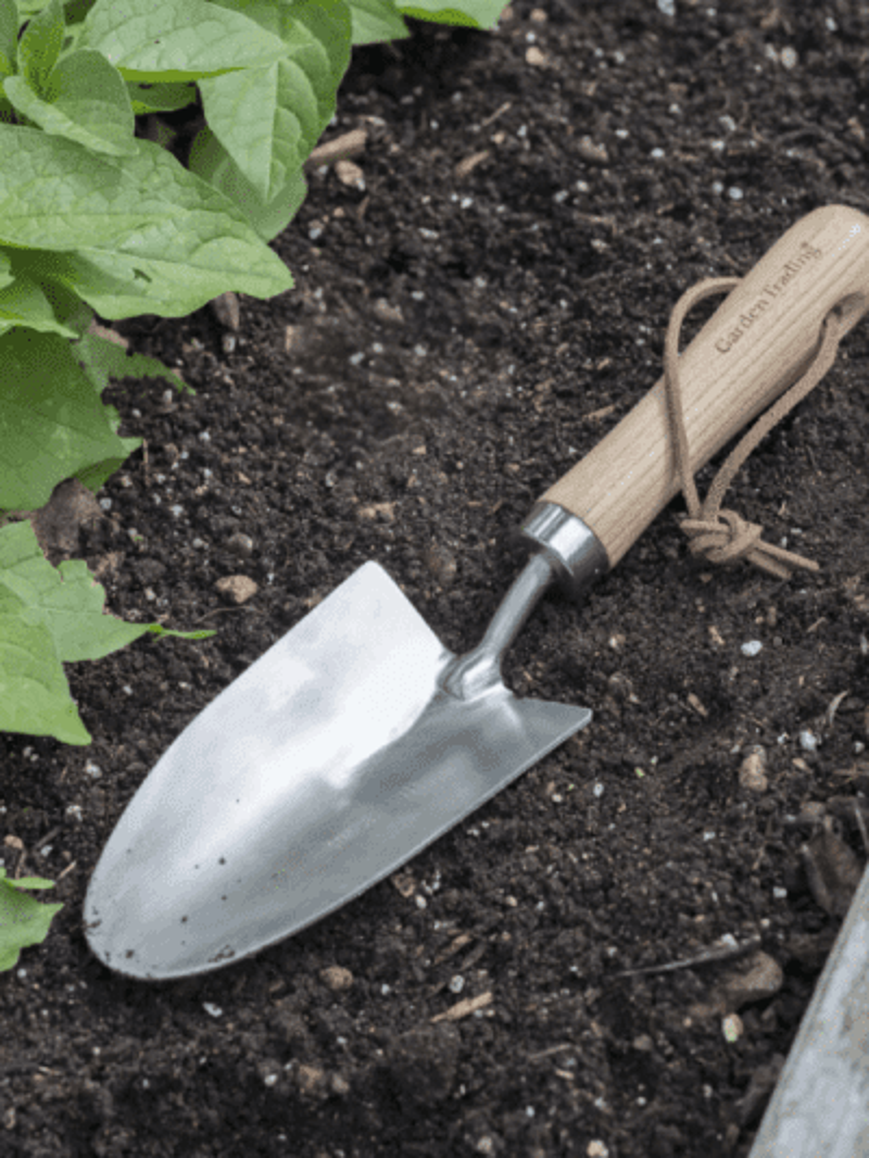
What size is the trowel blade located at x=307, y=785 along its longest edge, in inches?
~5in
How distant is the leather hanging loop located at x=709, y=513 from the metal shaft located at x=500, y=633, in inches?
~3in
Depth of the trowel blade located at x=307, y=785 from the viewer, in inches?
~19in
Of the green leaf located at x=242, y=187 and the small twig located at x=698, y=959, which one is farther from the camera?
the green leaf
